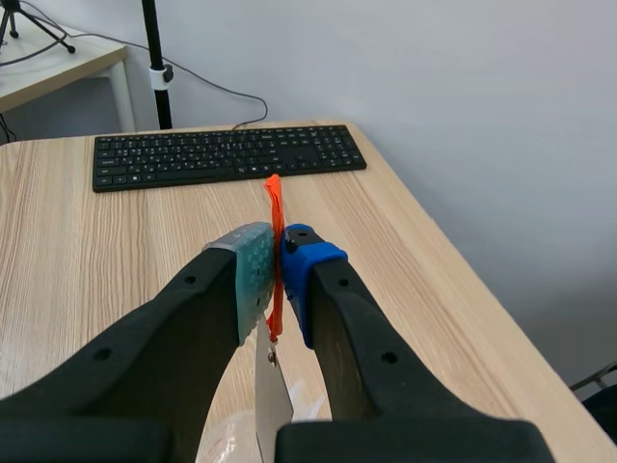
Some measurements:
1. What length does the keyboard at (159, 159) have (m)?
0.416
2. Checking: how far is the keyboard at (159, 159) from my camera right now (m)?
0.567
